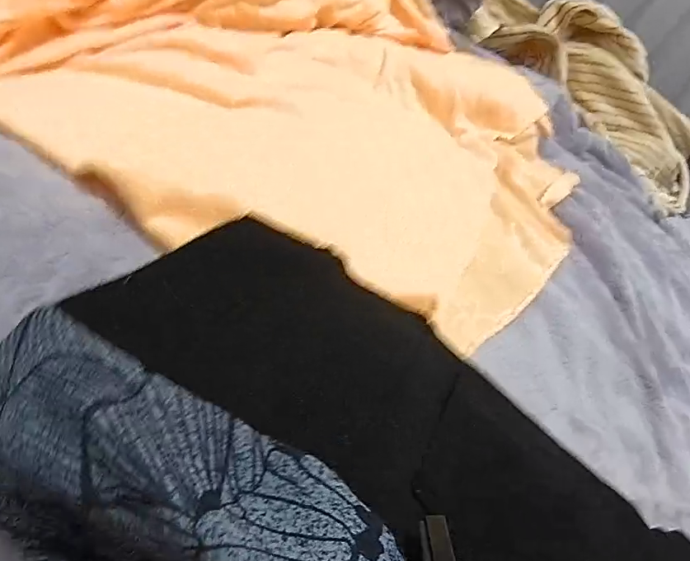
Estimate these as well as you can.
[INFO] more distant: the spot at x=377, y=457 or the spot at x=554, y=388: the spot at x=554, y=388
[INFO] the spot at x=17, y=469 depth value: 9.0 cm
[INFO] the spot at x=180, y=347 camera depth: 15.8 cm
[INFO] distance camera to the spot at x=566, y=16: 76.5 cm
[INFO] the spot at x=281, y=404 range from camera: 15.9 cm
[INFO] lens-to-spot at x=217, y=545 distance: 8.0 cm
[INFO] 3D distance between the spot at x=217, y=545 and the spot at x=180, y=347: 8.8 cm
